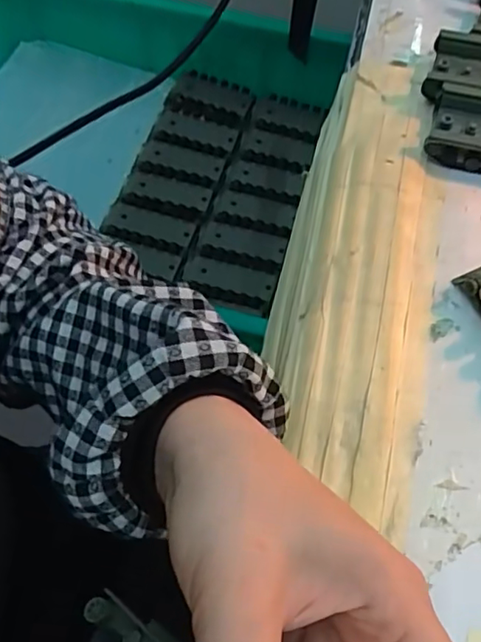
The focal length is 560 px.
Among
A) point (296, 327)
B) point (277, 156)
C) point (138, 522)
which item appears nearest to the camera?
point (138, 522)

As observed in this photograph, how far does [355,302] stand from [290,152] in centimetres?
41.7

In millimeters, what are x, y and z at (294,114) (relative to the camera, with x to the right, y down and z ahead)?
(66, -217, 685)

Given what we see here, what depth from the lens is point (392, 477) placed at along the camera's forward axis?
0.226 meters

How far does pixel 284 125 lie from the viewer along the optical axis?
678 millimetres

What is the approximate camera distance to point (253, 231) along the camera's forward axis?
1.972 feet

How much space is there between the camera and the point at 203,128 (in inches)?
27.10

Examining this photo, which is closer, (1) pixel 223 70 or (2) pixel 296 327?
(2) pixel 296 327

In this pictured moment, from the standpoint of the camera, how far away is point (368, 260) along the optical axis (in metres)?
0.287

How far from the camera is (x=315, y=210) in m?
0.322

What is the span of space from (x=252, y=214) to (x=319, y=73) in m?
0.167

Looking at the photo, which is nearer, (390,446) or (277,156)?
(390,446)

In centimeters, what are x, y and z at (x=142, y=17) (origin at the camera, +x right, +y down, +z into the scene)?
(-9.8, -31.4, 71.2)

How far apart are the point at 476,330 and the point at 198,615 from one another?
195 millimetres

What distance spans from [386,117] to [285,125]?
346 mm

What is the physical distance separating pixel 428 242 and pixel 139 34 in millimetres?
544

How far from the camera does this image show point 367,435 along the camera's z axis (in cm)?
23.5

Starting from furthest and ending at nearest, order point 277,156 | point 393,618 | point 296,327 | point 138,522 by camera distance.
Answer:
point 277,156, point 296,327, point 138,522, point 393,618

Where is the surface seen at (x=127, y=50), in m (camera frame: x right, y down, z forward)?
(-0.121, -0.294, 0.744)

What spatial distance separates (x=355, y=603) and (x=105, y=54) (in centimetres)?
73.9

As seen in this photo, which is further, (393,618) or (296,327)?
(296,327)

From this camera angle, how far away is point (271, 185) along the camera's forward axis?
0.635m

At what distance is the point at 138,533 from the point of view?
21.3 cm
